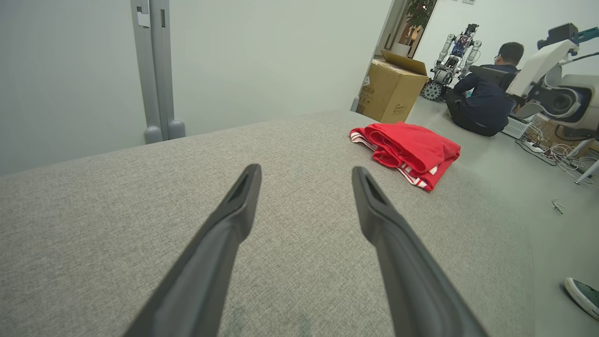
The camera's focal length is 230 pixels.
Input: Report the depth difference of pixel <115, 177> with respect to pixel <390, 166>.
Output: -13.9 centimeters
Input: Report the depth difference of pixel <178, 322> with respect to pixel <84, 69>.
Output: -32.7 centimeters
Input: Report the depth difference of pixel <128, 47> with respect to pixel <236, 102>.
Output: -23.3 centimeters
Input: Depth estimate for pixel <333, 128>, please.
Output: 43.7 centimeters
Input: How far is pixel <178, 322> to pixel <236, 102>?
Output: 63.9 centimeters
